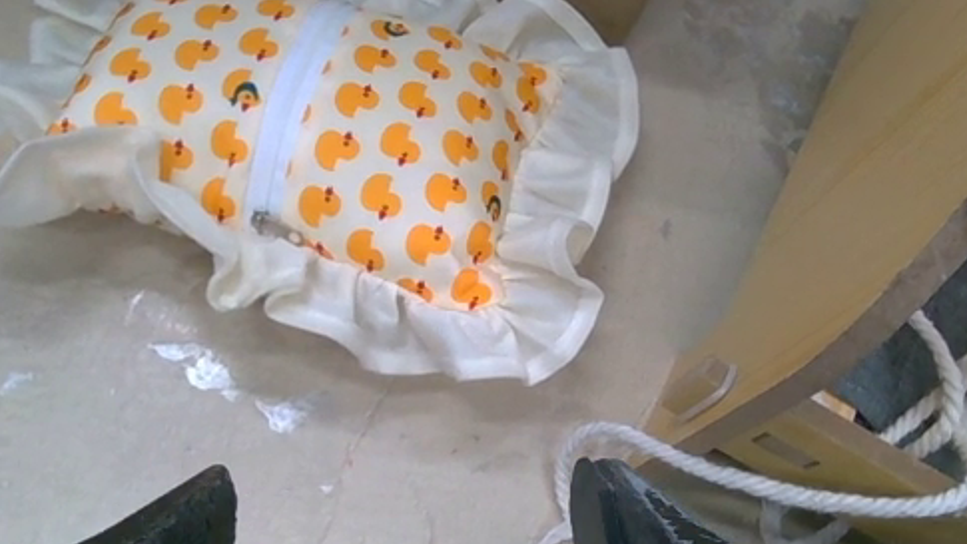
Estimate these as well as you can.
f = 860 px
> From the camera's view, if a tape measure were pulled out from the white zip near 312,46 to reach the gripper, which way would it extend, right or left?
right
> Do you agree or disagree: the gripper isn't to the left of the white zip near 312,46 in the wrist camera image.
agree
